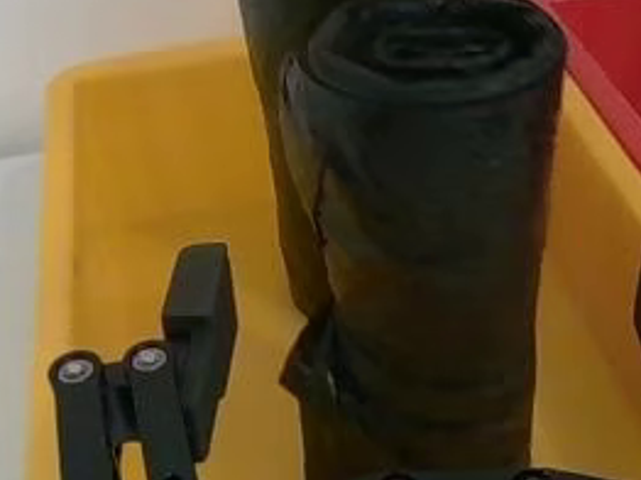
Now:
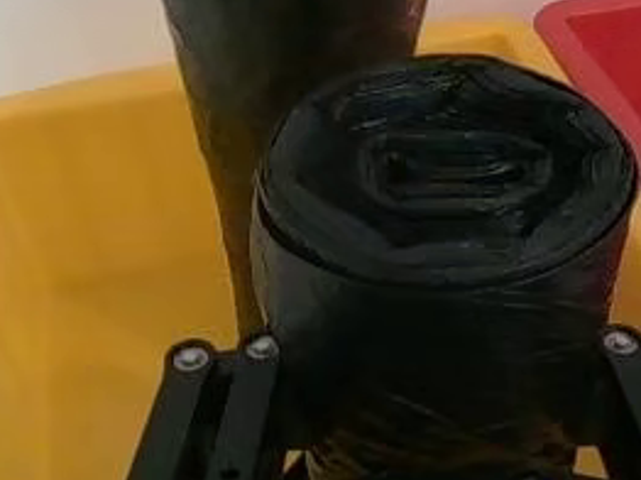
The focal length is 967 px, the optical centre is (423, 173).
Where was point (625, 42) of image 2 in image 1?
[601, 25]
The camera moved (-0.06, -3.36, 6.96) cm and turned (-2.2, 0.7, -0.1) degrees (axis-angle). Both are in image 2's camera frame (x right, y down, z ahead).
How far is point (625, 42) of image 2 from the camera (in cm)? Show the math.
Same point in image 1: (601, 25)
Lens distortion: small
Corrected for the turn = (601, 25) rotated by (2.2, -0.7, 0.1) degrees = (590, -13)
Disparity in y = -13 - 42 = -55 px
Pixels from centre = -13 - 173 = -186 px
Depth = (focal length × move down - pixels from centre × move ahead) / disparity = (967 × (-3.36) - (-186) × 6.96) / (-55) = (-3249.12 - (-1294.56)) / (-55) = -1954.56 / (-55) = 35.5 cm
